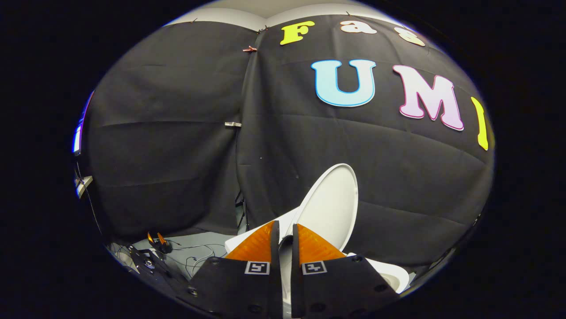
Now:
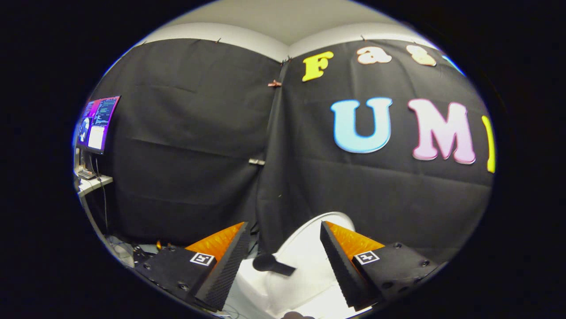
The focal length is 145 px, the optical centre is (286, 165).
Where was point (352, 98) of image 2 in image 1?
[334, 59]
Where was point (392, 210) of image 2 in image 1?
[383, 166]
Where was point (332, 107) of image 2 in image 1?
[313, 65]
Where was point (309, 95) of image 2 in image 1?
[288, 56]
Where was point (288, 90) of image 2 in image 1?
[265, 53]
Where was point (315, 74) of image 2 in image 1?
[294, 39]
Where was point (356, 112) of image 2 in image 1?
[338, 70]
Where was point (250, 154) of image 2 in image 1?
[224, 117]
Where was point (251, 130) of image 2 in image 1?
[225, 93]
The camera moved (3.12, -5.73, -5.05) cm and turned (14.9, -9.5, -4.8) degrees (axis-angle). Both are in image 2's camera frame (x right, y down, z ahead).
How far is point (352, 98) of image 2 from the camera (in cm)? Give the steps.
Match in image 1: (334, 59)
Lens distortion: too large to triangulate
Depth by eye ≈ 72.8 cm
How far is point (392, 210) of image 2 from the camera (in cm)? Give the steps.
Match in image 1: (383, 166)
Lens distortion: too large to triangulate
Depth by eye ≈ 49.4 cm
